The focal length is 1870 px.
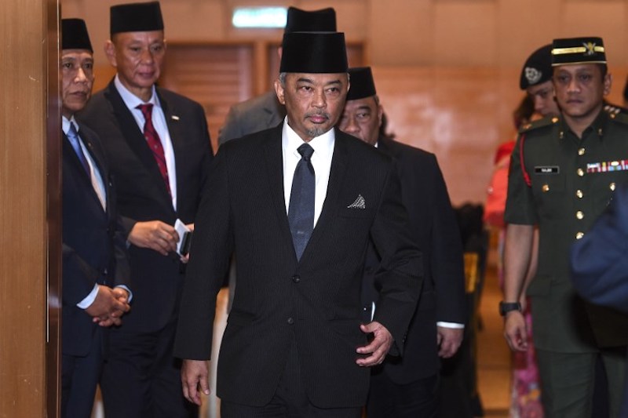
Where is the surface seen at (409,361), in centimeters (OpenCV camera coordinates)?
(34, 55, 672)

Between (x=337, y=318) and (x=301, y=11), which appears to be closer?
(x=337, y=318)

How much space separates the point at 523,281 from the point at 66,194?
1.80m

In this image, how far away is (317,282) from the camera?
5068 millimetres

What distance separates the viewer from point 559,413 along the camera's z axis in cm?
648

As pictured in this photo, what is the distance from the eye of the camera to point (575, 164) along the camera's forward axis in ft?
21.4

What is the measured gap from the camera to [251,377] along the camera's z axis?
504 cm

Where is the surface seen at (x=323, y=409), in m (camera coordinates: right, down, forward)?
(0.02, 0.54, 5.06)

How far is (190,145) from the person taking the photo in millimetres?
7213

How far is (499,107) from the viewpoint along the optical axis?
17162mm

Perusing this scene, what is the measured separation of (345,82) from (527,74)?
3249 millimetres

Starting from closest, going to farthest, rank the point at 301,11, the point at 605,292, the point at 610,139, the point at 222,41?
1. the point at 605,292
2. the point at 610,139
3. the point at 301,11
4. the point at 222,41

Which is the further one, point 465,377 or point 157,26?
point 465,377

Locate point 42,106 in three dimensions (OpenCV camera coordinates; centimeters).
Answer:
(-68, -26, 471)

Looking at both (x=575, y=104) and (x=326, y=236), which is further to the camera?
(x=575, y=104)

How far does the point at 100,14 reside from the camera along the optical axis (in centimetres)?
1604

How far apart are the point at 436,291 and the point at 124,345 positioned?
116 cm

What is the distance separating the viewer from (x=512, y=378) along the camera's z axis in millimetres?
8839

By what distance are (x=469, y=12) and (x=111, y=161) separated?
10.2m

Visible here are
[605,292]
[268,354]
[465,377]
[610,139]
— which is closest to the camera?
[605,292]

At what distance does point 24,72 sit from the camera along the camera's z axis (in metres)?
4.68

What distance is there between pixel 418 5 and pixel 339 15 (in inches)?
28.7

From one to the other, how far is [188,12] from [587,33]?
3.53 meters
